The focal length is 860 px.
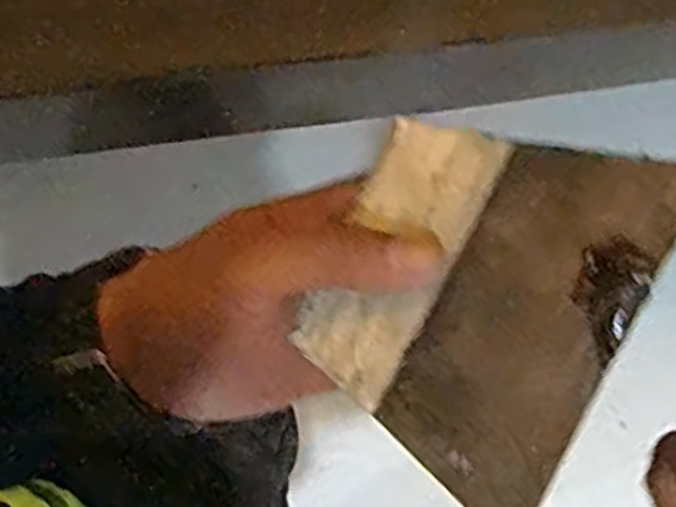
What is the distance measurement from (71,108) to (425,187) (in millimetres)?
718

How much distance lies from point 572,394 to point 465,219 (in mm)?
63

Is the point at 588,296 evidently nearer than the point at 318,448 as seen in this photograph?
Yes

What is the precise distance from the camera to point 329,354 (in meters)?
0.279

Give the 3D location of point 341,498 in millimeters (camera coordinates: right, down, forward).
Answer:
(5, 407, 1455)

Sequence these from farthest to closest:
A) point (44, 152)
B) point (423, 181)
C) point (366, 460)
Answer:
point (366, 460) > point (44, 152) > point (423, 181)

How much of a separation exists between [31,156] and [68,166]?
4.1cm

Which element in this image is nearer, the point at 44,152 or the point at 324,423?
the point at 44,152

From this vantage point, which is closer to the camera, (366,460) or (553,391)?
(553,391)

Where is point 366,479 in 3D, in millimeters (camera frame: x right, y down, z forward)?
(46, 375, 1454)

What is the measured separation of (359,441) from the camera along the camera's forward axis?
1476mm

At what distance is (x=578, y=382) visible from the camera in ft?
0.771

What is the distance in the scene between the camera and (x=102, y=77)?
0.896m

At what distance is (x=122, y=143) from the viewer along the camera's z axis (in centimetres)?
96.0

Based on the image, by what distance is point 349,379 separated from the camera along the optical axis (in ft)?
0.894

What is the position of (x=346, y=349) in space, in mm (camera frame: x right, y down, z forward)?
(2, 30, 277)

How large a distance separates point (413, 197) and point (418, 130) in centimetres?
2.2

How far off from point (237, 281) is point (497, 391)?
8.7 cm

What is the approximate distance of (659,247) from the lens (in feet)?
0.758

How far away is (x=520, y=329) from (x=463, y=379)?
0.072 ft

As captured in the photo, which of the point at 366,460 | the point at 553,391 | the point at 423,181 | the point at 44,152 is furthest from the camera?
the point at 366,460

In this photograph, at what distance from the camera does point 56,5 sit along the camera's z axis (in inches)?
31.99

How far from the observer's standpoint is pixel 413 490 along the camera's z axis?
4.778 ft
